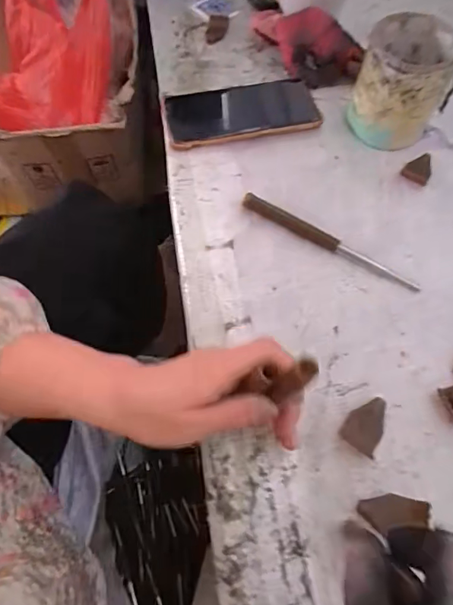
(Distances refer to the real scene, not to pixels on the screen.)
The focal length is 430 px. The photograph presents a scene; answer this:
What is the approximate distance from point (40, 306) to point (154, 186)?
521 mm

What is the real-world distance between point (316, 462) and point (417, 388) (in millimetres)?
98

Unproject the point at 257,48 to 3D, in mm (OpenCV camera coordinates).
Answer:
(39, -314, 505)

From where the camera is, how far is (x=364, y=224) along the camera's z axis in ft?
1.260

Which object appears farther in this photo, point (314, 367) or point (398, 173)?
point (398, 173)

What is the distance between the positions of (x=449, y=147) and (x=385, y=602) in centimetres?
41.5

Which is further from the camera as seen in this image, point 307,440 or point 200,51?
point 200,51

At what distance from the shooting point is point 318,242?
0.382 metres

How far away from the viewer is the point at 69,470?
0.520 metres

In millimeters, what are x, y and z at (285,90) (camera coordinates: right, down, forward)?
(70, -250, 483)

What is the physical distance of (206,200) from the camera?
404 mm

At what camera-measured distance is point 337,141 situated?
432mm

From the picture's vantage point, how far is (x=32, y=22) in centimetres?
66.6

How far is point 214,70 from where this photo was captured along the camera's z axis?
504mm

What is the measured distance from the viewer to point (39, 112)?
636 mm

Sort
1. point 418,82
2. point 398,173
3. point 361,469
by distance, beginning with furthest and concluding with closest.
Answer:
point 398,173, point 418,82, point 361,469

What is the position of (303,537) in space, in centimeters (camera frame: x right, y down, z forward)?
(5.1, 15.2, 28.7)

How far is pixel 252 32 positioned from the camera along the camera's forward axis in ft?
1.639

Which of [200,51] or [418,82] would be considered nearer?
[418,82]

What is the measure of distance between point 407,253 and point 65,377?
29.9 cm

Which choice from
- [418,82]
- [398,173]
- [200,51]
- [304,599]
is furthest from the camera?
[200,51]

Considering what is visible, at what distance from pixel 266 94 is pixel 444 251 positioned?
0.272 metres

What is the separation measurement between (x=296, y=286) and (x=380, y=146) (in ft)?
0.626
